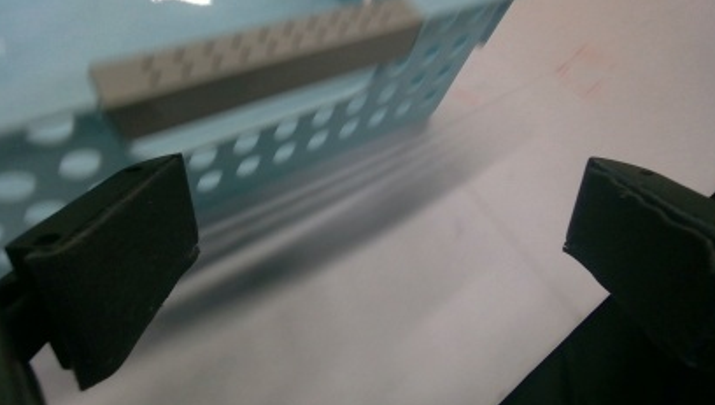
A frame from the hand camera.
* **estimated depth of the surface at (254, 81):** 3.4 in
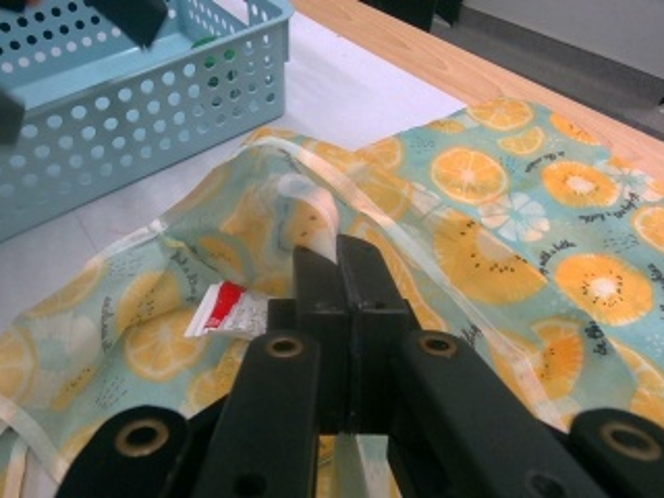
* **estimated depth of the surface at (436, 250):** 7.6 in
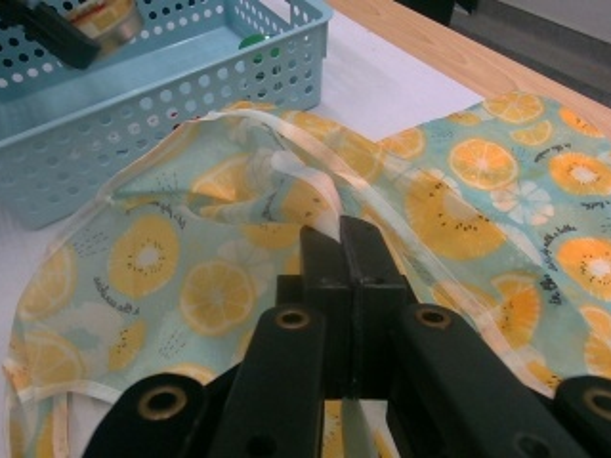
* **estimated depth of the surface at (92, 229):** 7.8 in
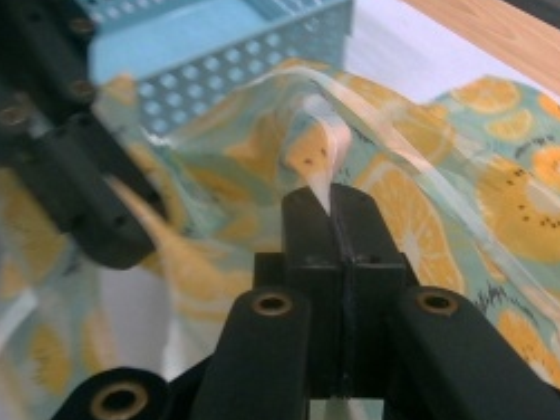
* **estimated depth of the surface at (391, 86):** 14.9 in
